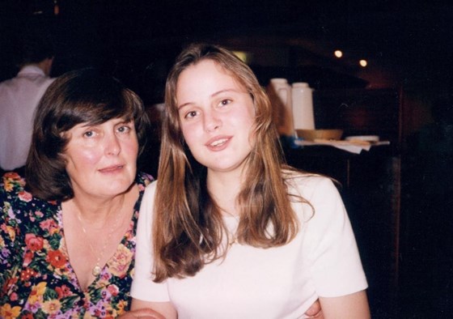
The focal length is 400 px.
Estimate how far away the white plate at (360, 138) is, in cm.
238.3
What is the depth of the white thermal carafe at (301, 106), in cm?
265.4
